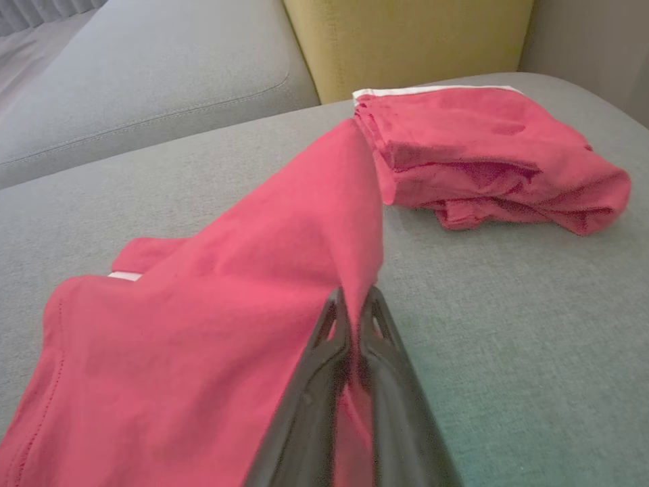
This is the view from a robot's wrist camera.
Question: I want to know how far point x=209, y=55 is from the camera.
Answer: 0.599 m.

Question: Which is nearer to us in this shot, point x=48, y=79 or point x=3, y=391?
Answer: It looks like point x=3, y=391 is nearer.

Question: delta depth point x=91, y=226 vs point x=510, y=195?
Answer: My estimate is 0.091 m.

